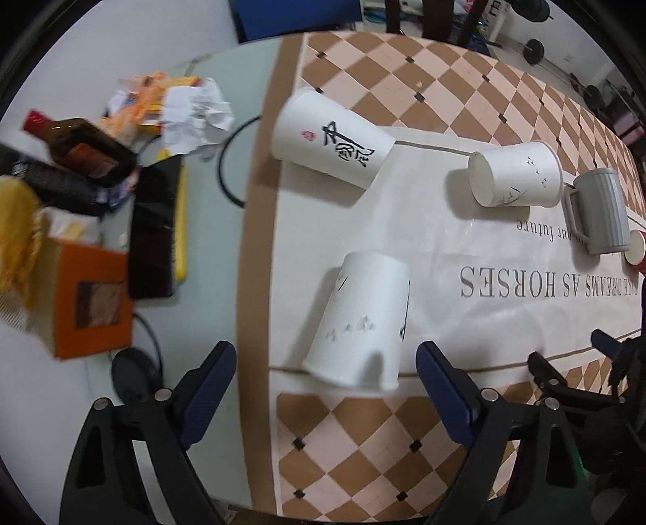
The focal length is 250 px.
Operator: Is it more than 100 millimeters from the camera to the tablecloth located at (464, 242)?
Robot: yes
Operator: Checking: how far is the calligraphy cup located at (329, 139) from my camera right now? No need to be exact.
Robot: 169 millimeters
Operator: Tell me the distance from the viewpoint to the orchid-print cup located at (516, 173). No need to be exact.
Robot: 154 millimeters
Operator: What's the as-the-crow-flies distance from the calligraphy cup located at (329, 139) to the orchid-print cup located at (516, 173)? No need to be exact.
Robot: 164 millimeters
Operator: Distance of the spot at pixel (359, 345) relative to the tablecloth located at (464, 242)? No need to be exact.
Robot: 148 millimeters
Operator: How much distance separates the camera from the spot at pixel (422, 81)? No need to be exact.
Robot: 225 millimeters
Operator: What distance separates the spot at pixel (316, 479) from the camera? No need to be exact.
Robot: 203 millimeters
